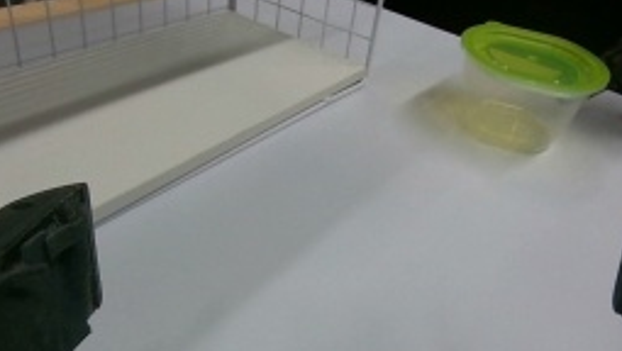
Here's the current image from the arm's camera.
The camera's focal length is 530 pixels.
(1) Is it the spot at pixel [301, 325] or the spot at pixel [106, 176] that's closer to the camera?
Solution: the spot at pixel [301, 325]
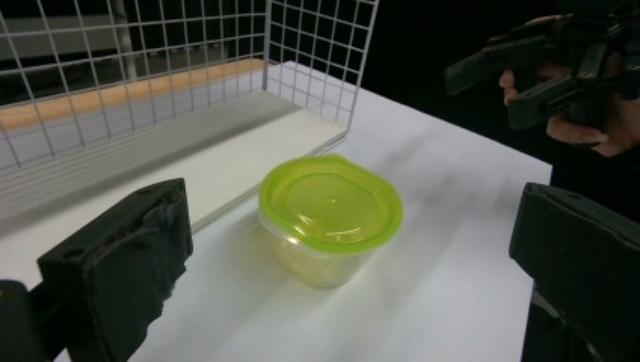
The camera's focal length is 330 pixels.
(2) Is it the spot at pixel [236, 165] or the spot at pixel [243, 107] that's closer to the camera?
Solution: the spot at pixel [236, 165]
